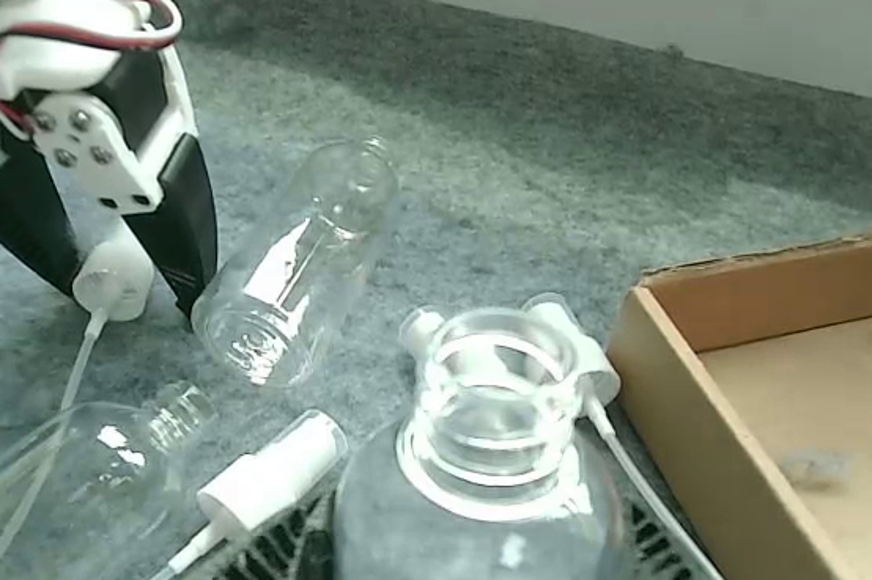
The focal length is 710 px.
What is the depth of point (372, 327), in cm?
24.9
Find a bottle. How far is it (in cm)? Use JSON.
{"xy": [480, 525], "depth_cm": 10.2}
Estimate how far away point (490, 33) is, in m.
0.39
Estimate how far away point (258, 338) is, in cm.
22.3
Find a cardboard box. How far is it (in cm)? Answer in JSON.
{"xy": [754, 357], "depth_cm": 24.8}
